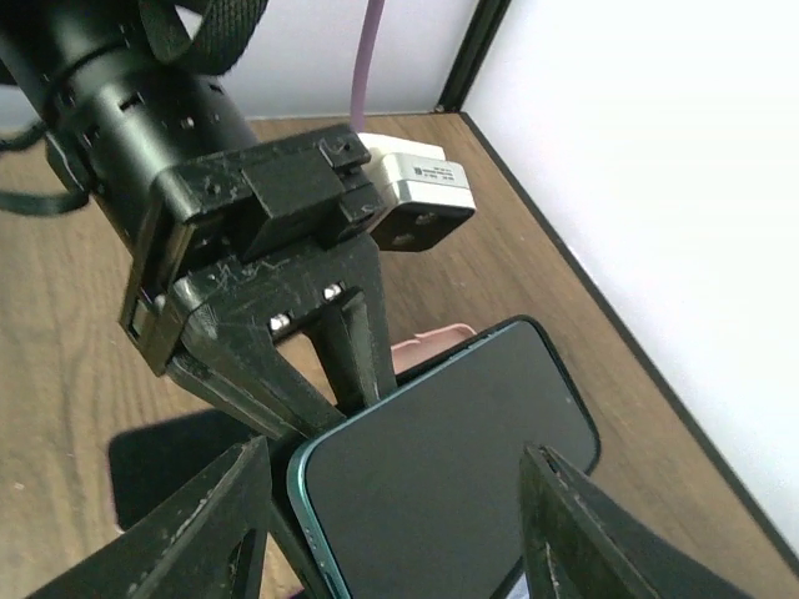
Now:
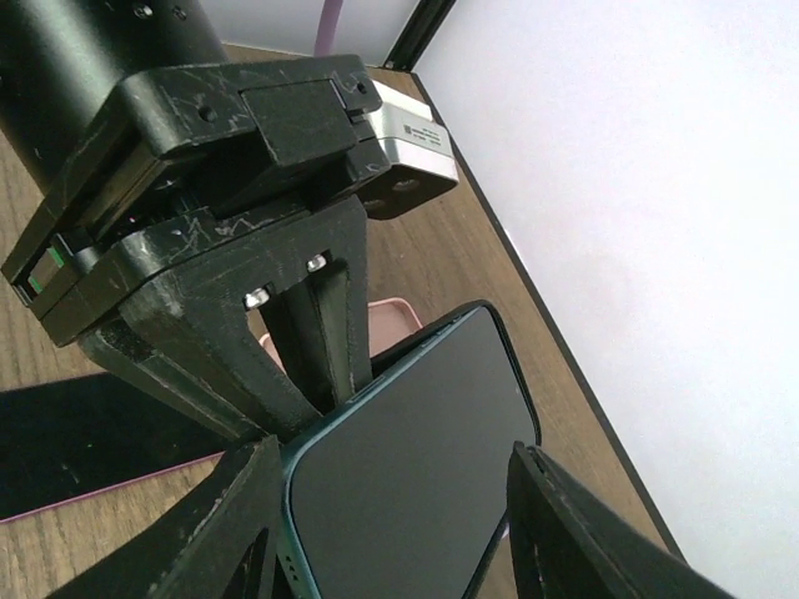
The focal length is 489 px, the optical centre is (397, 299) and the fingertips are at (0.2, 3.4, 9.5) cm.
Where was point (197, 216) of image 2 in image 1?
[227, 263]
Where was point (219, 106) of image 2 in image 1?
[222, 182]
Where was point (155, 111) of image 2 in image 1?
[176, 194]
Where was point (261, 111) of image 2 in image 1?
[257, 180]
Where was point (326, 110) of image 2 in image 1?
[314, 170]
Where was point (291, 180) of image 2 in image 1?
[298, 227]
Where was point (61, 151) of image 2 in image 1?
[137, 229]
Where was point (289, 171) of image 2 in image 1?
[287, 221]
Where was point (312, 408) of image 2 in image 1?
[337, 412]
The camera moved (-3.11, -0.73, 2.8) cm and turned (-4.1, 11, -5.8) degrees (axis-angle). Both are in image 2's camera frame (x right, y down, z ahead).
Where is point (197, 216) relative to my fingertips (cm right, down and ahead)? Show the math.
Same point in image 1: (227, 263)
Lens distortion: small
Corrected for the turn = (227, 263) rotated by (4.1, -11, 5.8) degrees = (118, 199)
Parallax in x = 118 - 197 = -79 px
Pixels from centre = 118 - 397 = -279 px
Depth = (focal length × move right - pixels from centre × move ahead) / parallax = (489 × (-3.11) - (-279) × 2.8) / (-79) = (-1520.79 - (-781.2)) / (-79) = -739.59 / (-79) = 9.4 cm
Right of the camera = (x - centre x) × depth / focal length = (197 - 397) × 9.4 / 489 = -3.8 cm
Down from the camera = (y - centre y) × depth / focal length = (216 - 299) × 9.4 / 489 = -1.6 cm
From the fingertips = (right, down, depth) - fingertips = (-3.8, -1.6, 9.4) - (0.2, 3.4, 9.5) = (-4.0, -5.0, -0.1) cm
Between the fingers? no
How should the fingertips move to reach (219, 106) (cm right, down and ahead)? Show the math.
Same point in image 1: (222, 182)
Lens distortion: small
Corrected for the turn = (222, 182) rotated by (4.1, -11, 5.8) degrees = (118, 107)
Parallax in x = 118 - 219 = -101 px
Pixels from centre = 118 - 397 = -279 px
Depth = (focal length × move right - pixels from centre × move ahead) / parallax = (489 × (-3.11) - (-279) × 2.8) / (-101) = (-1520.79 - (-781.2)) / (-101) = -739.59 / (-101) = 7.3 cm
Right of the camera = (x - centre x) × depth / focal length = (219 - 397) × 7.3 / 489 = -2.7 cm
Down from the camera = (y - centre y) × depth / focal length = (106 - 299) × 7.3 / 489 = -2.9 cm
From the fingertips = (right, down, depth) - fingertips = (-2.7, -2.9, 7.3) - (0.2, 3.4, 9.5) = (-2.9, -6.3, -2.2) cm
Between the fingers? no
